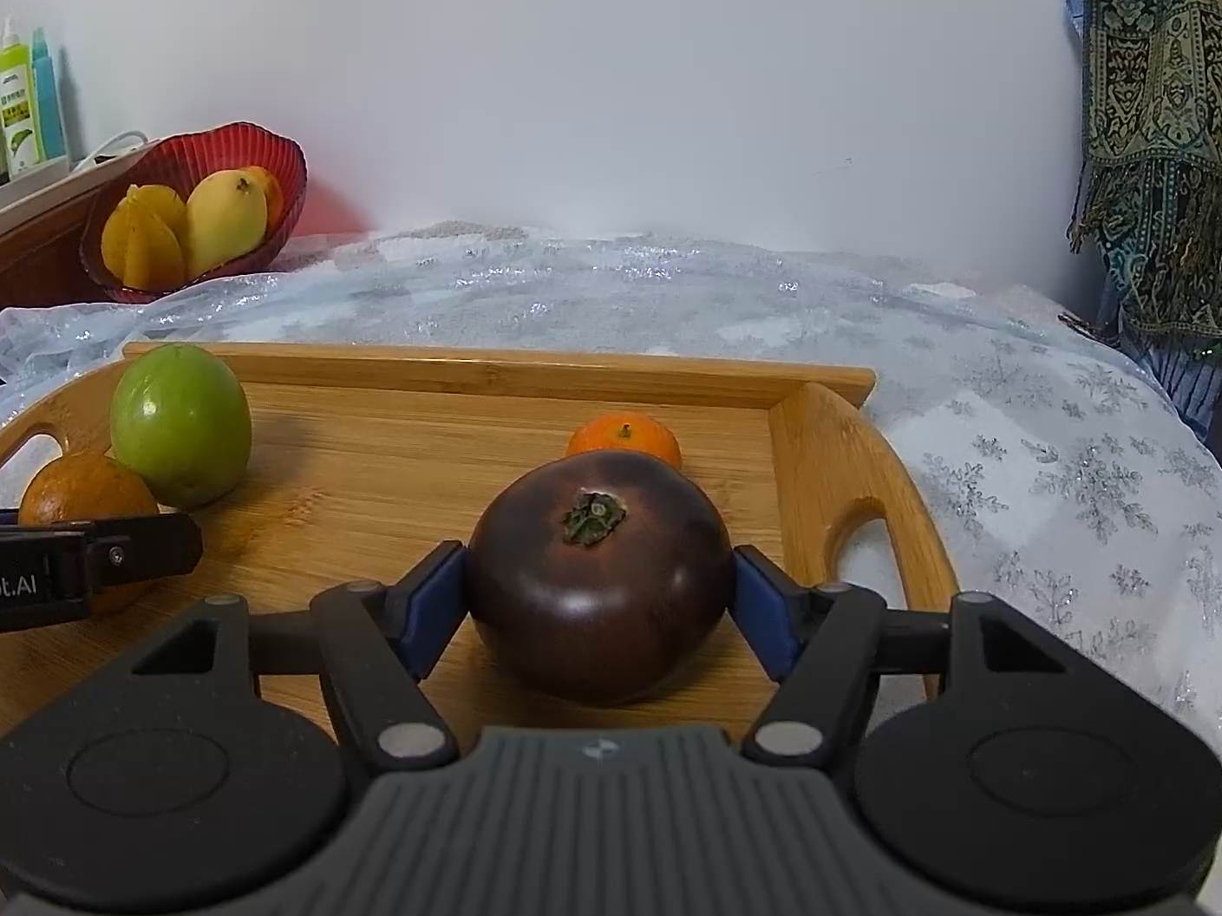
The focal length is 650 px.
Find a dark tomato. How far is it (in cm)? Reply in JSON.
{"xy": [600, 575], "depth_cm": 12.2}
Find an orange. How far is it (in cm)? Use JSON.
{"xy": [82, 484], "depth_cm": 15.2}
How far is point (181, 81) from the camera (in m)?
0.541
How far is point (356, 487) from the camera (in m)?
0.225
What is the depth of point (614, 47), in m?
0.497
